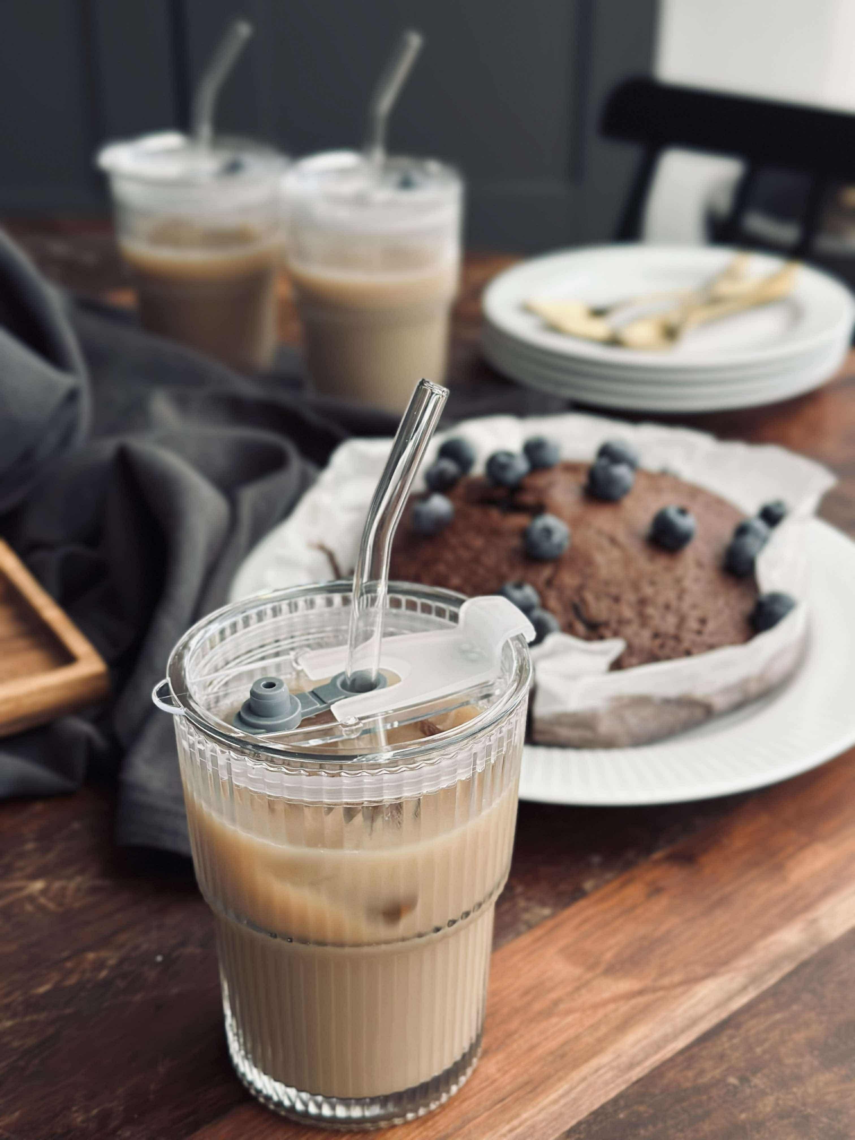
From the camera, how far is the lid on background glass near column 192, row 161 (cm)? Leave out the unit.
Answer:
98.9
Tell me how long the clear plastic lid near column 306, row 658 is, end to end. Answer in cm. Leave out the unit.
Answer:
10.1
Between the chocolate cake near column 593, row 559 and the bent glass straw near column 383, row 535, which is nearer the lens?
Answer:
bent glass straw
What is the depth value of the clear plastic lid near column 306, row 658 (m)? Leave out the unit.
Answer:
0.507
